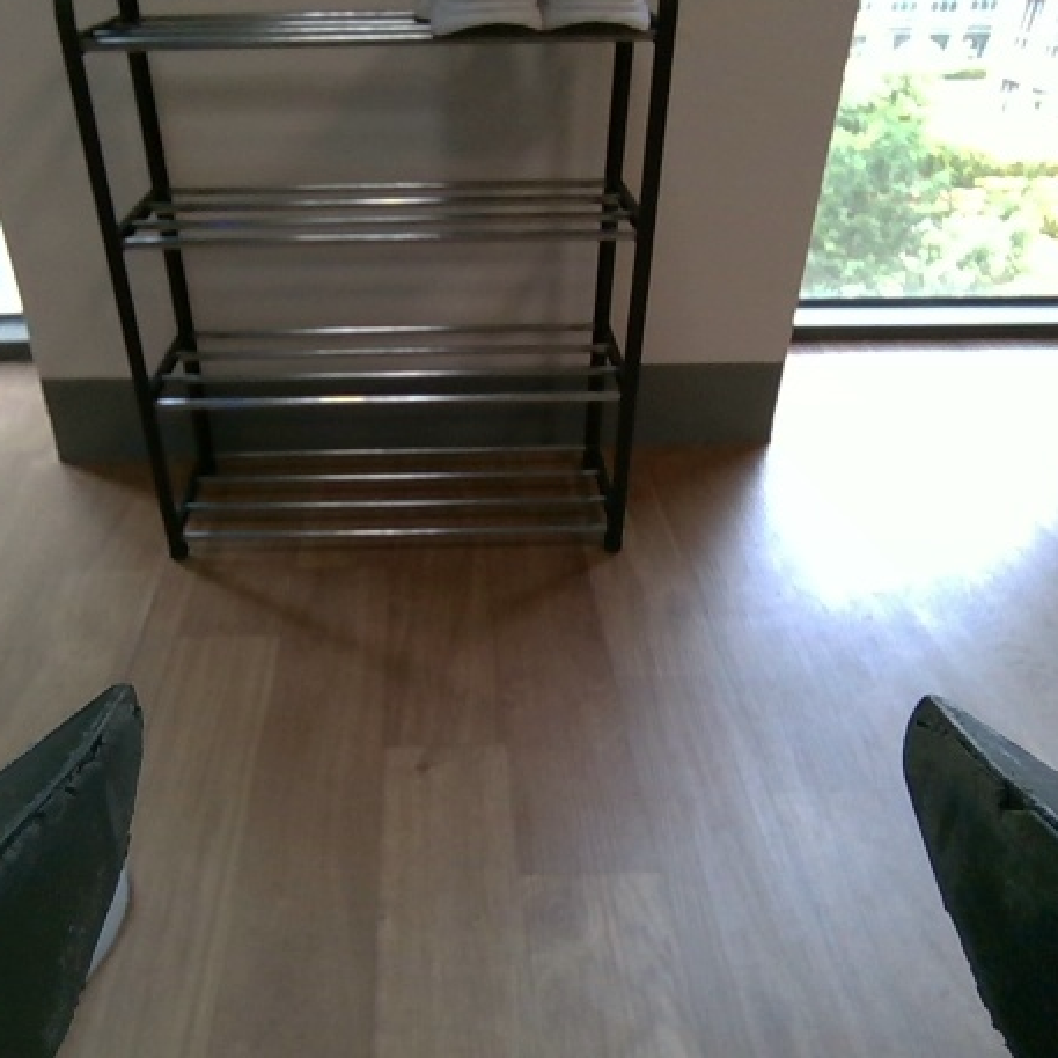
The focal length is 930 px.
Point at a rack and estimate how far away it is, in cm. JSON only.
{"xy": [570, 353], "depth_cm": 105.9}
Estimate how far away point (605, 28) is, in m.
0.704
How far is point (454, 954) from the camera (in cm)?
61.5
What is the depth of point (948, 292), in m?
1.446
